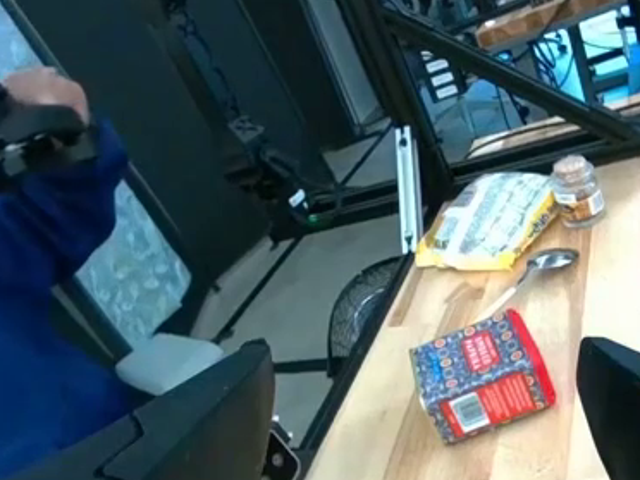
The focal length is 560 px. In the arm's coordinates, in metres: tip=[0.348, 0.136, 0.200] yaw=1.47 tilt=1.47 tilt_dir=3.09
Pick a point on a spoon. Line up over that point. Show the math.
Spoon: at (551, 260)
Going straight down, the gripper lands: below the picture
Offset right in the picture ≈ 0.056 m
Offset up in the picture ≈ 0.360 m
Picture right, in the arm's axes = (cos(yaw), sin(yaw)) = (cos(1.47), sin(1.47)) = (0.101, 0.995)
Picture up, in the arm's axes = (-sin(yaw), cos(yaw)) = (-0.995, 0.101)
Move = offset right × picture right + offset up × picture up = 0.056 × (0.101, 0.995) + 0.360 × (-0.995, 0.101) = (-0.353, 0.092) m
New position = tip + move = (0.348, 0.136) + (-0.353, 0.092) = (-0.005, 0.228) m
Length of the move = √((-0.353)² + 0.092²) = 0.365 m
Lined up before the move (within 0.02 m)? 0.365 ≥ 0.02, so no
